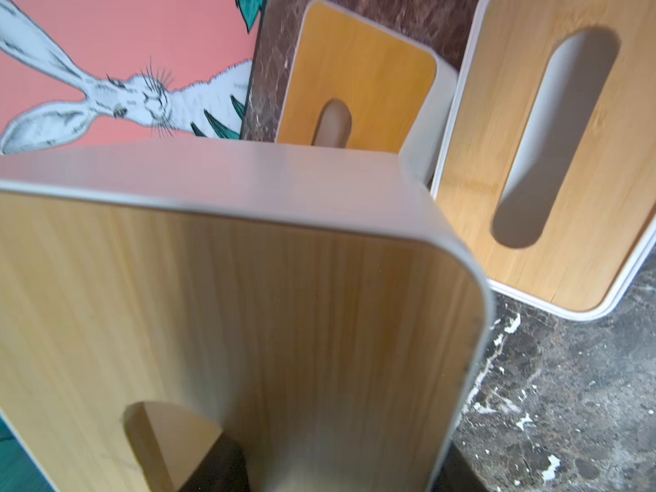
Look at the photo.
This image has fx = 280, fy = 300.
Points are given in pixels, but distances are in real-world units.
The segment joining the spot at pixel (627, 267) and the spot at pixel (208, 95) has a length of 20.0 in.
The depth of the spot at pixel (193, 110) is 17.2 in.
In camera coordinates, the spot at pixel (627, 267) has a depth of 6.0 in.
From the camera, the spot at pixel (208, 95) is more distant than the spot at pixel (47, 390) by 14.2 in.
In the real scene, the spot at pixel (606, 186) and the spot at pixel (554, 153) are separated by 1.2 in, point to point.
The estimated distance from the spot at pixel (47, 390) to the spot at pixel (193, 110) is 17.8 in.
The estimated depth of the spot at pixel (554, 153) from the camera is 6.5 in.
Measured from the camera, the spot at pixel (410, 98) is 7.1 in away.
